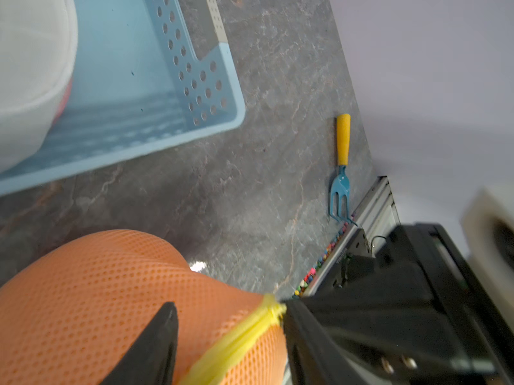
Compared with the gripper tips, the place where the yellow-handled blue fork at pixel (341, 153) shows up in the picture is higher.
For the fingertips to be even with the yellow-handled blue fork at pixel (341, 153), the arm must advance 36 centimetres.
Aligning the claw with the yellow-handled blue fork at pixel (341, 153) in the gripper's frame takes 23 centimetres right and 5 centimetres down.
